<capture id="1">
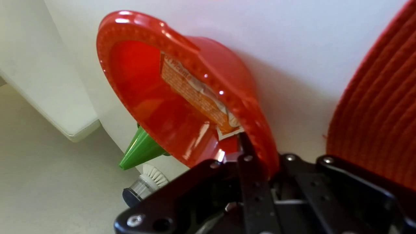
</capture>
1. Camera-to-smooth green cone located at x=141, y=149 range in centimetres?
31.2 cm
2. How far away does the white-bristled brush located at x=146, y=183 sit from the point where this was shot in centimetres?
48.0 cm
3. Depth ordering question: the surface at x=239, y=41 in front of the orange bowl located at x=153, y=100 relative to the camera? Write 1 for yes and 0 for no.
1
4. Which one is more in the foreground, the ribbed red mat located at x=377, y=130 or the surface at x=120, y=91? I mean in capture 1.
The ribbed red mat located at x=377, y=130
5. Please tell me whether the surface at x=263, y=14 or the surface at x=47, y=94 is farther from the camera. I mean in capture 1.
The surface at x=47, y=94
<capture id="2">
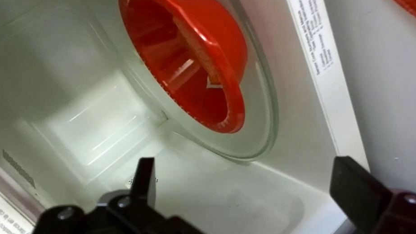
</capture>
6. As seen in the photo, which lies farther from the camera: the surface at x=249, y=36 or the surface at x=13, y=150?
The surface at x=13, y=150
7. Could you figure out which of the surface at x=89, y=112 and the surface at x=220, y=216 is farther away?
The surface at x=89, y=112
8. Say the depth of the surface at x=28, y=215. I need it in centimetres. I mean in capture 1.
62.3 cm
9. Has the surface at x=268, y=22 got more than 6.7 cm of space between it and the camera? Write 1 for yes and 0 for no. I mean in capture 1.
1
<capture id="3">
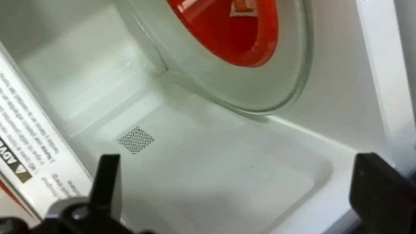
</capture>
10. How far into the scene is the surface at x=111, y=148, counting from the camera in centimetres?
63.6 cm
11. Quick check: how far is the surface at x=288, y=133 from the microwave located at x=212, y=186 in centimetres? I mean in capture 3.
10.3 cm
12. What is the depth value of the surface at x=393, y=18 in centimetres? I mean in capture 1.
9.5 cm
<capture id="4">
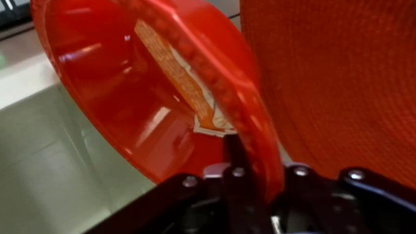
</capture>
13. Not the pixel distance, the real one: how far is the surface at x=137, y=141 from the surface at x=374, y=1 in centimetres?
16.6 cm
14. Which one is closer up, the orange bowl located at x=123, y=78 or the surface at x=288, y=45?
The orange bowl located at x=123, y=78
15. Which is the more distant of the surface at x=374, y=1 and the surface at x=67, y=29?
The surface at x=374, y=1
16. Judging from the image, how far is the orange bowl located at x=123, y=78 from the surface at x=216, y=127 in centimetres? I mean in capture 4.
6.8 cm
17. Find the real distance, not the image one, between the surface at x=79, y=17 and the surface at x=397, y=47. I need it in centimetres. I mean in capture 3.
46.5 cm
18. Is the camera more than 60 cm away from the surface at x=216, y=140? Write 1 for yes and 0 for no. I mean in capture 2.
0
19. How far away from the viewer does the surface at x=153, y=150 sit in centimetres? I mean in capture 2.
62.4 cm
